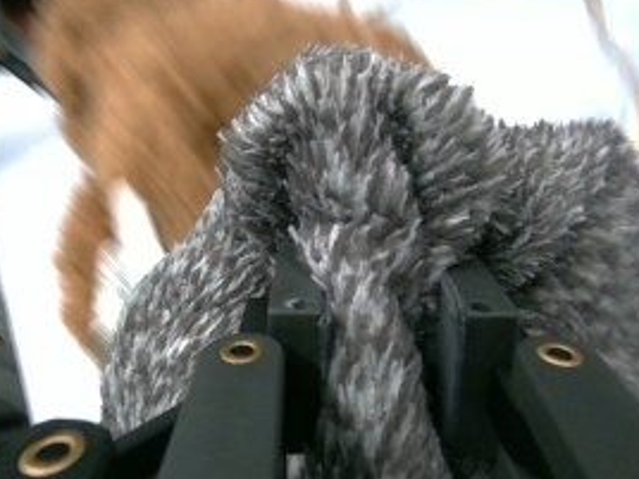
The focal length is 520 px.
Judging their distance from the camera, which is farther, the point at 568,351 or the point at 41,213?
the point at 41,213

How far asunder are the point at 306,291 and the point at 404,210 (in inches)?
0.82

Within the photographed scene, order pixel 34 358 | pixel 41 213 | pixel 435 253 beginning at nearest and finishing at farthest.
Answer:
pixel 435 253 < pixel 34 358 < pixel 41 213

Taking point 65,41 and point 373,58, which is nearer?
point 373,58

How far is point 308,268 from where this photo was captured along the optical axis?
0.08 meters

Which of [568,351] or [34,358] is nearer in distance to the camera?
[568,351]

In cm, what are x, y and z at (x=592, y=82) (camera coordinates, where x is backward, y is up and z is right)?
(-28.3, 8.7, 15.0)

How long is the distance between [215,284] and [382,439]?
41mm

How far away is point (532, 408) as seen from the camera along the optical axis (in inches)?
2.46

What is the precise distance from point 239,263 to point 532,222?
0.05 metres

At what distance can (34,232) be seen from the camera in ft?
1.13

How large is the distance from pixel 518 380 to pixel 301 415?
30 millimetres

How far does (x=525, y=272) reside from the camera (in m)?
0.10

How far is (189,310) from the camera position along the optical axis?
0.302 ft

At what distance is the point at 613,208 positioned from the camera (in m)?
0.10

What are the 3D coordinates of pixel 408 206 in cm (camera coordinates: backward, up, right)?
(-8.5, 0.5, 1.5)

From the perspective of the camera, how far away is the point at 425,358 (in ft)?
0.28

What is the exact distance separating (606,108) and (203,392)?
0.28m

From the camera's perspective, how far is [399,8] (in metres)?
0.40

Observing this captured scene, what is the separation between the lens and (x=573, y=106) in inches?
10.83

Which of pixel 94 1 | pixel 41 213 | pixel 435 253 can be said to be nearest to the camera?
pixel 435 253

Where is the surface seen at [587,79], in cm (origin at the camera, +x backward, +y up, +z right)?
(-28.5, 8.9, 14.9)
